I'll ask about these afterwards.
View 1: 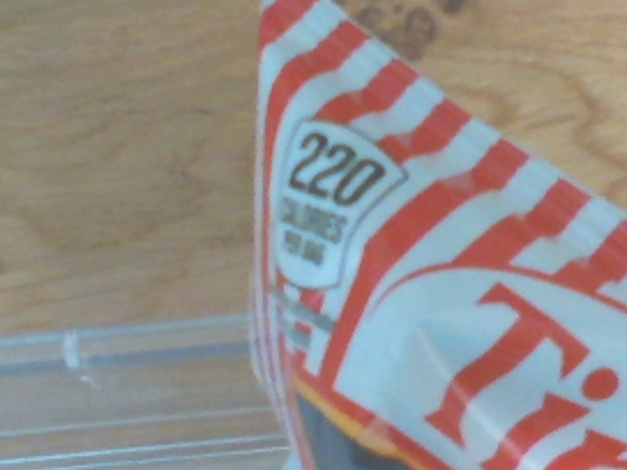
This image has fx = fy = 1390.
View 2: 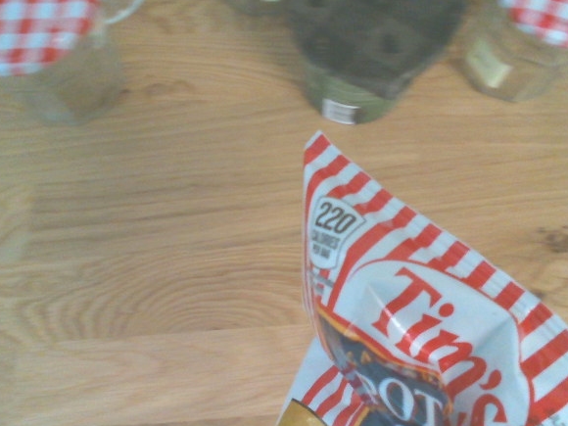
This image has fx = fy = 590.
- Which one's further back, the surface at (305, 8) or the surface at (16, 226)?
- The surface at (16, 226).
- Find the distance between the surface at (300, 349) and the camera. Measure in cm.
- 33.8cm.
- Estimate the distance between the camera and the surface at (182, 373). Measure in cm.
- 33.8cm.
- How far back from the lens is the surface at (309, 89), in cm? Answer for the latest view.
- 35.6cm.
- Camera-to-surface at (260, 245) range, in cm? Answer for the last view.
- 35.5cm.
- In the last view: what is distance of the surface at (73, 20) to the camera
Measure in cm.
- 30.1cm.
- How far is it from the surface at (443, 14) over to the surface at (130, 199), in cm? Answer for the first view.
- 6.9cm.
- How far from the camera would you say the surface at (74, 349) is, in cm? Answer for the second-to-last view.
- 25.9cm.
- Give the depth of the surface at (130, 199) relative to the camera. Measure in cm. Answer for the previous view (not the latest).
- 26.2cm.
